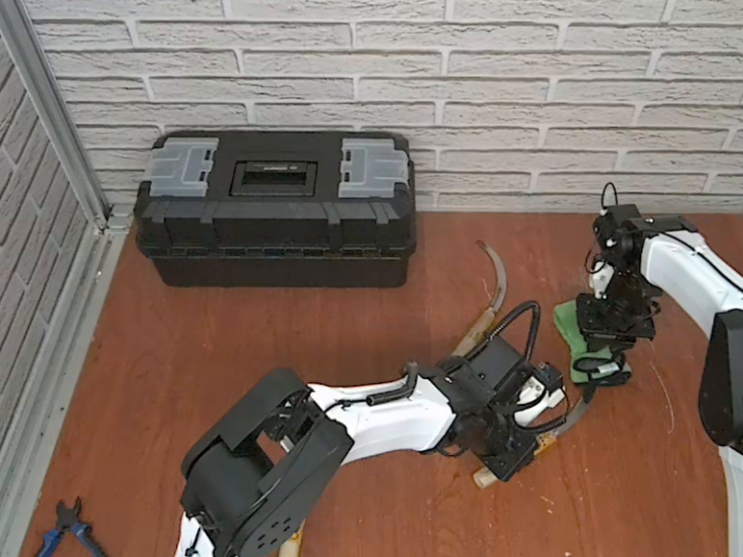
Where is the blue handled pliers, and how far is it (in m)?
(69, 519), 0.876 m
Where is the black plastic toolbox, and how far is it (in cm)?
(216, 207), 99.7 cm
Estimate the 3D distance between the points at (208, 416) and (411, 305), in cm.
35.0
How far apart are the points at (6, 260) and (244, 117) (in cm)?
41.1
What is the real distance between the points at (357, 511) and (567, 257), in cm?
55.2
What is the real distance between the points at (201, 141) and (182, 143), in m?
0.029
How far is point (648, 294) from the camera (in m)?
0.880
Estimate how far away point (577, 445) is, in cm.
95.9
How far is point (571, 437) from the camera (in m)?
0.967
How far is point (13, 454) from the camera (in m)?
0.993
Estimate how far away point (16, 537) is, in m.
0.894
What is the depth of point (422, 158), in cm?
118.6
